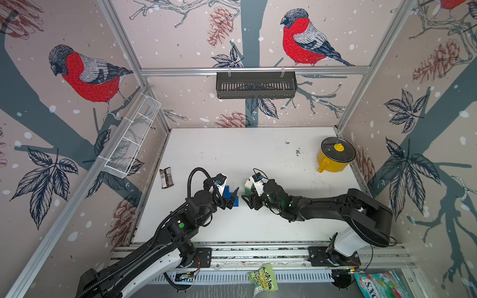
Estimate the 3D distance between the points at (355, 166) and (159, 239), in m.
1.091
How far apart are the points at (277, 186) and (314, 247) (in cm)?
34.7
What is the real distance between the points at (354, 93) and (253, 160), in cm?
71.2
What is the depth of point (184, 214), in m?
0.604
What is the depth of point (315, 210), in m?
0.562
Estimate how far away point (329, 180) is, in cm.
98.9
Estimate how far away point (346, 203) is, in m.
0.498
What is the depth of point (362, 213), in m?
0.512
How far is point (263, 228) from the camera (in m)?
0.833
